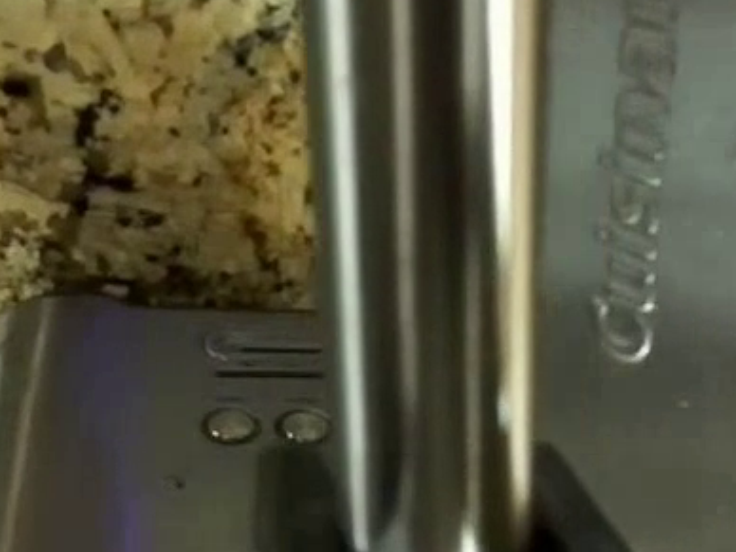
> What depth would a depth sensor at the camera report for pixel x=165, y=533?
~39.9 cm
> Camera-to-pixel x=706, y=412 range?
~59.8 cm
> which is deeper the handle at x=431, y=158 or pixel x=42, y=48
Pixel x=42, y=48
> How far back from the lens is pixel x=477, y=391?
~13.3 cm
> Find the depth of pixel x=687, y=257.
~55.8 cm
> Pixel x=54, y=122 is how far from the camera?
~48.1 cm
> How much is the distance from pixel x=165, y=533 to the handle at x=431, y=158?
~29.7 cm
